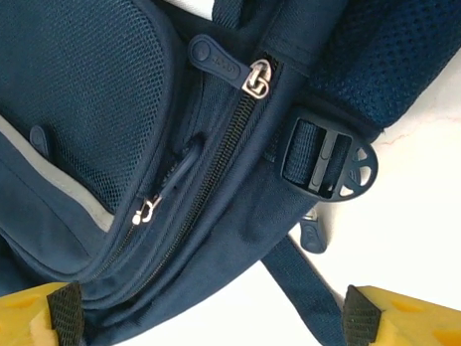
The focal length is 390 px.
Is it false that the buckle sits right of the photo's centre?
Answer:
No.
From the camera's view, to which side is the buckle displaced from the gripper, right or left?
Answer:
Right.
